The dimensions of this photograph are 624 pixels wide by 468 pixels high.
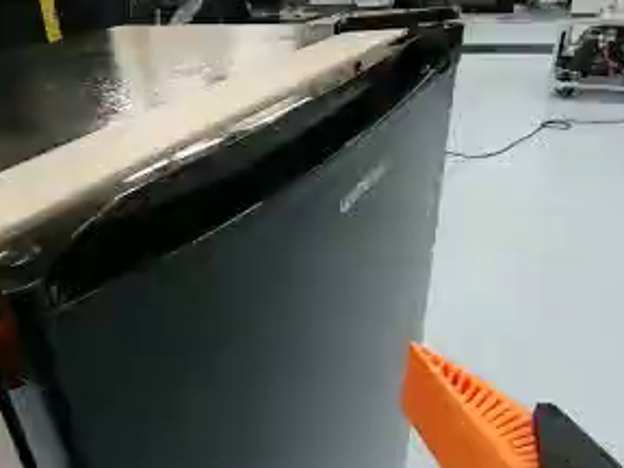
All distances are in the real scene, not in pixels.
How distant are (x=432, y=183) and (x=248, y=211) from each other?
1.012 feet

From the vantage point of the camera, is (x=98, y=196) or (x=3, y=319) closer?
(x=3, y=319)

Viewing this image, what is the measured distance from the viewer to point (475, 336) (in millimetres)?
1378

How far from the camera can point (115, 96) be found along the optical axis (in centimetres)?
29.4

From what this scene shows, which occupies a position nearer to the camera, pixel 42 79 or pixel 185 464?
pixel 185 464

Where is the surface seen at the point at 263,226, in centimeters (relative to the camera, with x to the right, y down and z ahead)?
(-2.2, -0.3, 22.6)

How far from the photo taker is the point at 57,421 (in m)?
0.150

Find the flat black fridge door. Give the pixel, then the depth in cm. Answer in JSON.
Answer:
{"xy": [263, 328], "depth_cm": 25.0}

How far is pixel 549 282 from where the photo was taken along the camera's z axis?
1.604 metres

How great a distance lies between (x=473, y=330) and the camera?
1401mm

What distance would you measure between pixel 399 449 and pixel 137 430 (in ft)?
1.777

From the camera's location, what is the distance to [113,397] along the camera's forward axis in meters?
0.165

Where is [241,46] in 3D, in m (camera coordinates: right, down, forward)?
(-0.060, -0.159, 0.437)

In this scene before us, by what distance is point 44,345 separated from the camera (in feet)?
0.449

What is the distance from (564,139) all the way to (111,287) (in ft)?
9.139

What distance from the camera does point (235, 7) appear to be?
5.252m

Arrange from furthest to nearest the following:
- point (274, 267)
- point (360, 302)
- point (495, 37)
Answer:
1. point (495, 37)
2. point (360, 302)
3. point (274, 267)

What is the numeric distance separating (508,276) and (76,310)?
1612 mm
